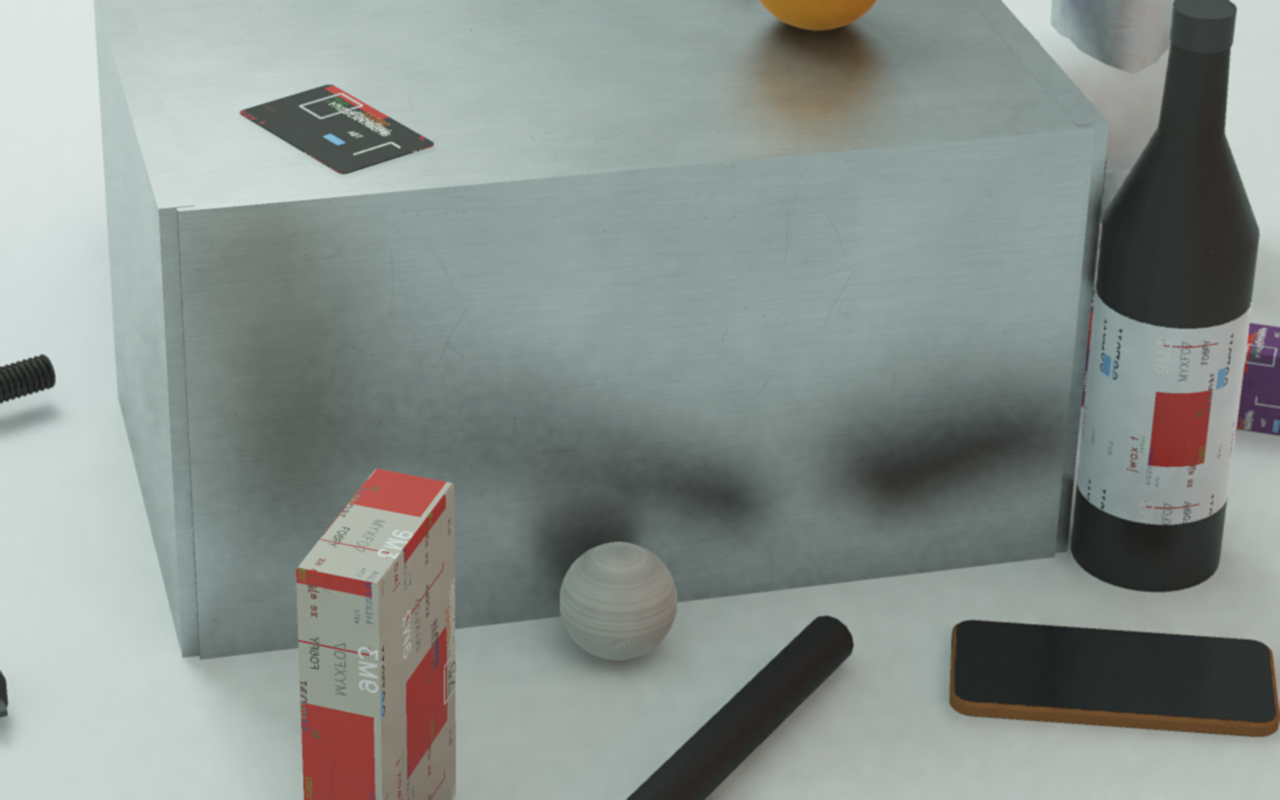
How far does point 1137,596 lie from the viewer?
1720mm

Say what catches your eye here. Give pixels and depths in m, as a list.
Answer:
- box (380, 646): 1.424 m
- phone (1113, 678): 1.640 m

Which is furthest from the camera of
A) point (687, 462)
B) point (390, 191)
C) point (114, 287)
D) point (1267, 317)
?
point (1267, 317)

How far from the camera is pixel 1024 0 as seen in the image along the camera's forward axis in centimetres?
238.8

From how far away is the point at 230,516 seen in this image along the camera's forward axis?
1.618 m

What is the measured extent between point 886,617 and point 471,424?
0.769ft

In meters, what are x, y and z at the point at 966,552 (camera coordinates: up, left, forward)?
(-0.077, -0.165, 1.735)

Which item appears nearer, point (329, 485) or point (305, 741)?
point (305, 741)

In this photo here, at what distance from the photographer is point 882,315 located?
1.654 meters

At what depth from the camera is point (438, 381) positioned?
1.610 meters

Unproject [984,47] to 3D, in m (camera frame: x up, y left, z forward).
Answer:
(0.176, -0.172, 1.713)

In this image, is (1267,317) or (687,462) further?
(1267,317)

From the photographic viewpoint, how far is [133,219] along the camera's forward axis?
166.4cm

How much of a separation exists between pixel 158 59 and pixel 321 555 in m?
0.358

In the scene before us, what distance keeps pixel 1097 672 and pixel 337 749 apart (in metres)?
0.396

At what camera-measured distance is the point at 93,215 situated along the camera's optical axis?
2066 mm

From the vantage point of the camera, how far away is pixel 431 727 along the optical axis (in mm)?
1509

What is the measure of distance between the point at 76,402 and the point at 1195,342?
0.613m
